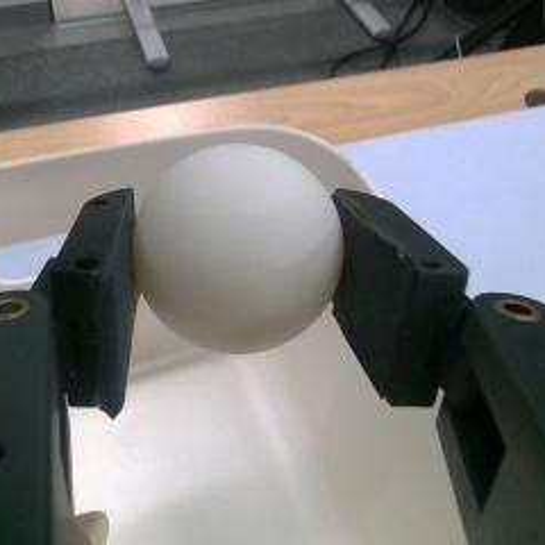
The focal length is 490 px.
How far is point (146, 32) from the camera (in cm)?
159.9
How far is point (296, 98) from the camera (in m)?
0.453
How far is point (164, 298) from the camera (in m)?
0.104
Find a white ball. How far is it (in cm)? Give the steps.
Pixel: (237, 248)
Opposite edges: (135, 248), (341, 248)
Size in the image = 341 - 135 = 206 px
True size ≈ 4.4 cm
Distance = focal length × true size / size in the image = 490 × 4.4 / 206 = 10.5 cm
